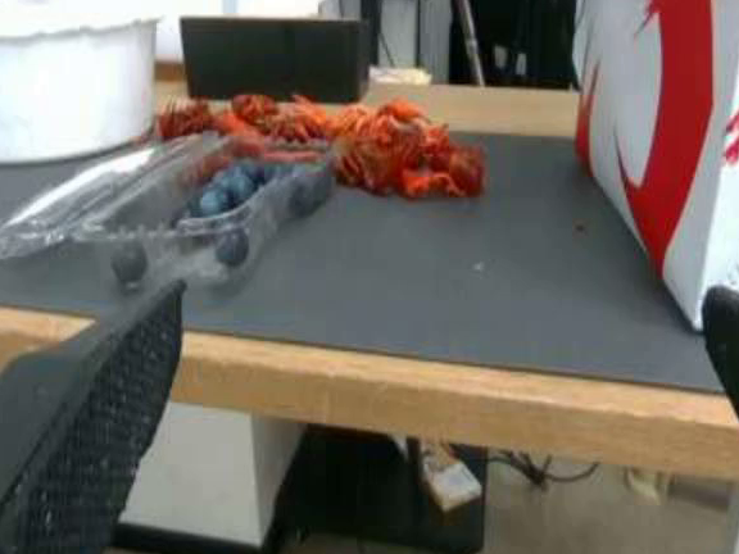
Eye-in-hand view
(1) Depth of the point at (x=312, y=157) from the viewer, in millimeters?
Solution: Around 504 millimeters
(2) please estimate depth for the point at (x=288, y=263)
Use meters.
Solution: Around 0.393 meters
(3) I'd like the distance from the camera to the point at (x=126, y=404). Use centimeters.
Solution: Around 9.8 centimeters
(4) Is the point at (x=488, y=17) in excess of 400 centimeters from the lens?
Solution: No
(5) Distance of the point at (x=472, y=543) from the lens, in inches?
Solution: Around 49.0 inches
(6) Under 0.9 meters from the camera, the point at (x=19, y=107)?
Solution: Yes
